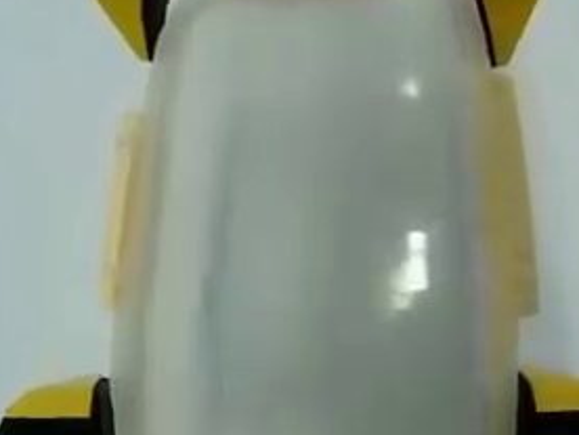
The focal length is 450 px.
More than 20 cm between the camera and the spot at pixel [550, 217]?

no

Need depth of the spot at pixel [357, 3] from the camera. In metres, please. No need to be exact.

0.16 m

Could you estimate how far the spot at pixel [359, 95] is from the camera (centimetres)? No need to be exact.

15 cm

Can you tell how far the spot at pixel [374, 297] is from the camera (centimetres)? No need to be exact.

14 cm

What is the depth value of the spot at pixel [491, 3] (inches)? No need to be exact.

4 in

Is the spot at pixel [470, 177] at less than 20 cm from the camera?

yes

